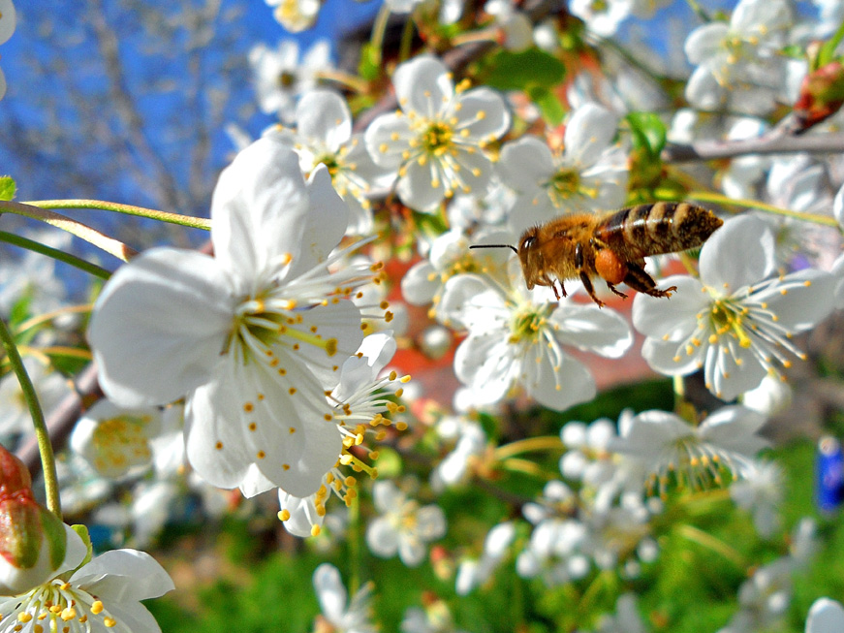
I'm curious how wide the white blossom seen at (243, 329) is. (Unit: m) about 0.026 meters
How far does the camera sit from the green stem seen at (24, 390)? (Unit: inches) about 2.5 inches
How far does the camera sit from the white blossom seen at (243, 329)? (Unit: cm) about 5.9 centimeters
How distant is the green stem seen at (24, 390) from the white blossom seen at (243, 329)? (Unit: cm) about 1.9 centimeters
